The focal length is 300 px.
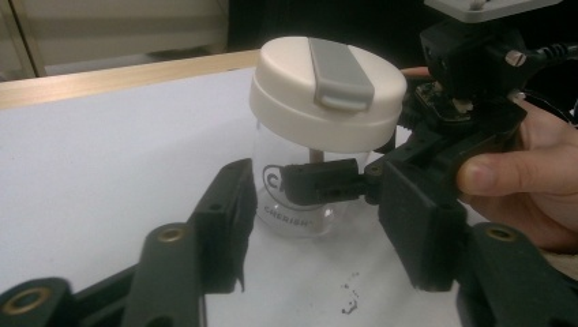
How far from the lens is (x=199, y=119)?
0.298 meters

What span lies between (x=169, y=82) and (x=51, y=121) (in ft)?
0.426

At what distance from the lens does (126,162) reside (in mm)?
230

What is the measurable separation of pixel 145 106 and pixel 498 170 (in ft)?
0.973

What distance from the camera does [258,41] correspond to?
4.522ft

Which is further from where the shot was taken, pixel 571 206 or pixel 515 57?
pixel 571 206

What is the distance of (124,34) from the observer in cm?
132.5

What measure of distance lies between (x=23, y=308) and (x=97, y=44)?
1.540m

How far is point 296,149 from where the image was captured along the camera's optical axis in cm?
15.0

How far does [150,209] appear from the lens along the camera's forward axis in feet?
0.656

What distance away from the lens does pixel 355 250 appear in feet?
0.675

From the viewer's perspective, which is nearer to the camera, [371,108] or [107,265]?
[371,108]

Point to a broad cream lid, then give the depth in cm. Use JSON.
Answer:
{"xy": [327, 96], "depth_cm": 12.8}

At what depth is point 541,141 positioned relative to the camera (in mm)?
157

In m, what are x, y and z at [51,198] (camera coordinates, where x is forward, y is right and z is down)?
(0.191, -0.155, 0.023)

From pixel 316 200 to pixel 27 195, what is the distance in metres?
0.189

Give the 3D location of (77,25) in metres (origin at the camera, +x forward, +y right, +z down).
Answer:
(1.175, -0.846, -0.554)

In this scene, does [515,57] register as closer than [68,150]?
Yes
